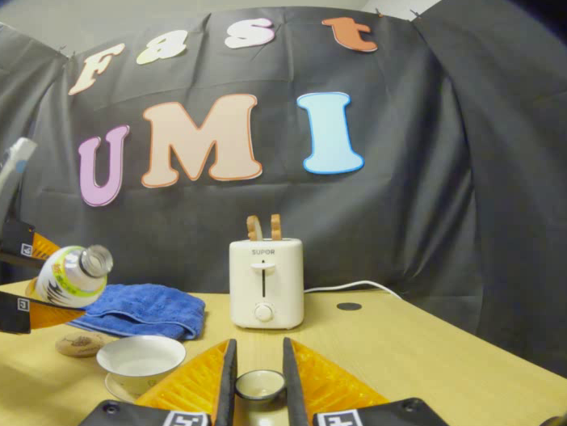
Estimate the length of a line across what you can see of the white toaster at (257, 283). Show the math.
Real span: about 13.6 cm
Endpoints: (229, 284), (303, 283)
Span in the image = sqrt((303 - 229)^2 + (284 - 283)^2) = 74 px
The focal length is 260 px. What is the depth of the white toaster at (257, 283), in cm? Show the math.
Depth = focal length * real span / span in the image = 260 * 13.6 / 74 = 47.8 cm
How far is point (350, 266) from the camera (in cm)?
74.8
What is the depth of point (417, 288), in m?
0.730
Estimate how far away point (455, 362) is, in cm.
24.2
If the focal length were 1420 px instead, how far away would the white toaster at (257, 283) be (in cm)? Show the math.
Depth = focal length * real span / span in the image = 1420 * 13.6 / 74 = 261.0 cm
